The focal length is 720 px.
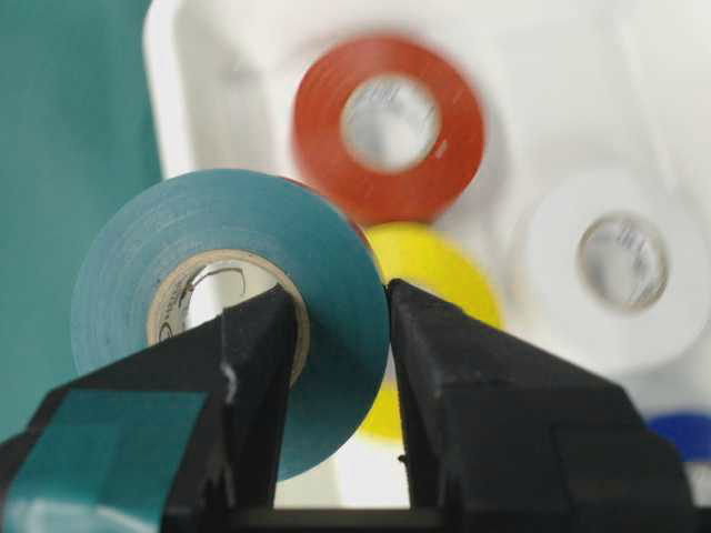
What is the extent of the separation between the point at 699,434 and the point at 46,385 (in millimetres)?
231

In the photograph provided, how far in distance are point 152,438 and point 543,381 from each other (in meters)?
0.048

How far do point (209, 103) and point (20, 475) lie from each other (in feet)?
0.671

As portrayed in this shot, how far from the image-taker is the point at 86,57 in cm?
28.2

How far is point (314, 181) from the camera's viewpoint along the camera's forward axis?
261 millimetres

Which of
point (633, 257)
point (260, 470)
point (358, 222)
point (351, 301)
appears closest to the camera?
point (260, 470)

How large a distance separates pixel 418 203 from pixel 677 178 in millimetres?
117

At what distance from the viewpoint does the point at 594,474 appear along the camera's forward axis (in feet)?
0.254

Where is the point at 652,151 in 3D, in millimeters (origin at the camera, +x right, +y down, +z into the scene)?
(125, -52, 299)

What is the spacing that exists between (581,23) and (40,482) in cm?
29.8

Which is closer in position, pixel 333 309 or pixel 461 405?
pixel 461 405

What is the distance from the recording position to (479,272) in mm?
256

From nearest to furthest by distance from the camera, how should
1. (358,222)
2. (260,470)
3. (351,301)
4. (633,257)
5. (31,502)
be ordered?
(31,502)
(260,470)
(351,301)
(358,222)
(633,257)

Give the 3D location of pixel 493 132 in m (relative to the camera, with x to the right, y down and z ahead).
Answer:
(0.058, -0.058, 0.293)

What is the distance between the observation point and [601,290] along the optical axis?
281 millimetres

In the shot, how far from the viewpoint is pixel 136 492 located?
0.254 ft

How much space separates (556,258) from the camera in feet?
0.903

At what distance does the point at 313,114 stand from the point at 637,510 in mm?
215

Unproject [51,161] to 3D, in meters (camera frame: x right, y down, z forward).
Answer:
(-0.112, -0.043, 0.271)

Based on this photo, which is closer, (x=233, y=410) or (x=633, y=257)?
(x=233, y=410)

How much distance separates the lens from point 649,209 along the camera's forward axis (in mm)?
275

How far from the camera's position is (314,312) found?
14.1 cm

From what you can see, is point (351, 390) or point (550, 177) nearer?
point (351, 390)
